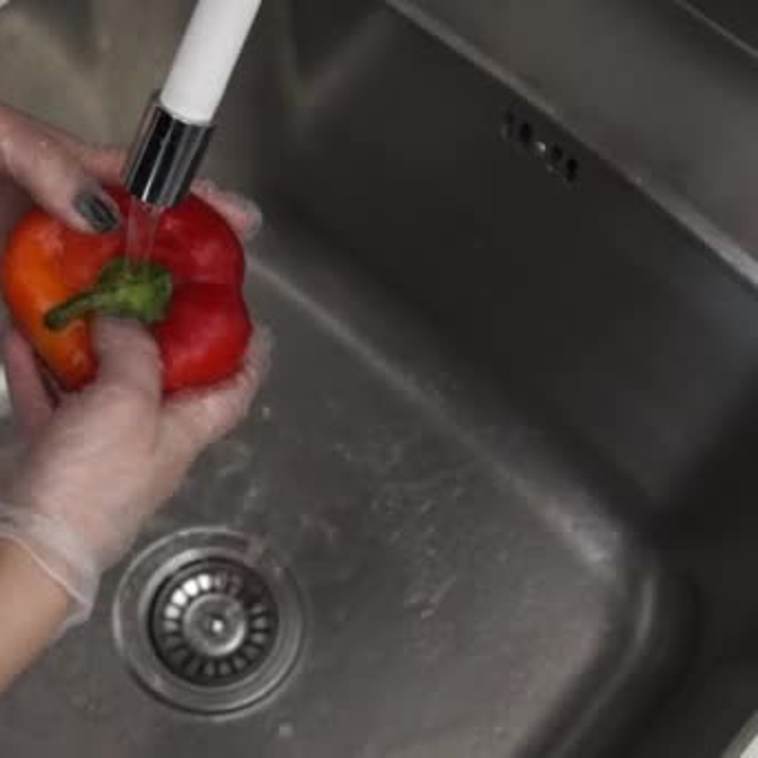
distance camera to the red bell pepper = 77.4 centimetres
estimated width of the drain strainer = 9.2 centimetres
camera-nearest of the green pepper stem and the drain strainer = the green pepper stem
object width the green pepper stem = 2.2 centimetres
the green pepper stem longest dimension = 5.0 centimetres
